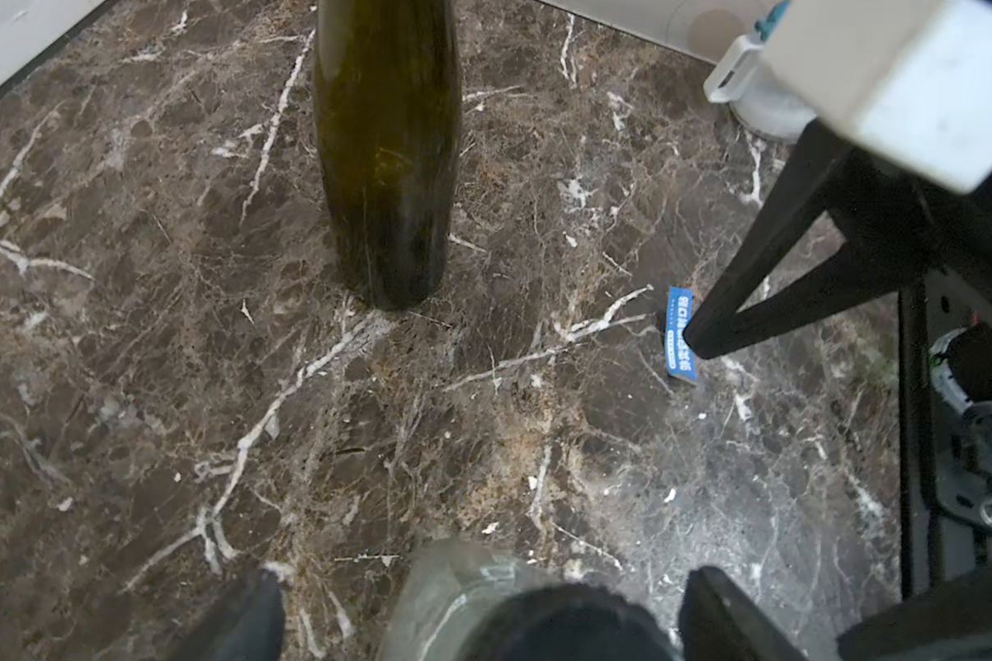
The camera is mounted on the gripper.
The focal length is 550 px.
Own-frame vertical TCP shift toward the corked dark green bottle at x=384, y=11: up
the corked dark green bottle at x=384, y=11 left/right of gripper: left
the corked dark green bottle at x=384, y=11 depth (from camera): 21.3cm
